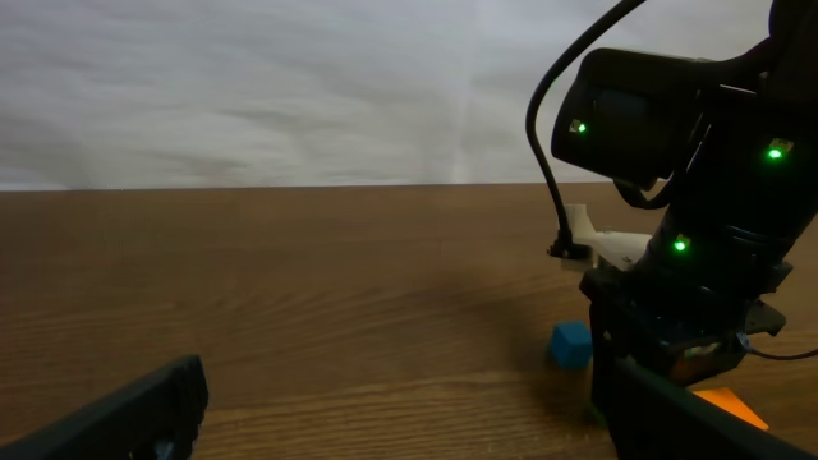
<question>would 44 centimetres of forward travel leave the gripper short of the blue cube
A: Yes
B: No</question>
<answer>B: No</answer>
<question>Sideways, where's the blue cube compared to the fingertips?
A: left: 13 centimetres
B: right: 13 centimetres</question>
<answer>B: right: 13 centimetres</answer>
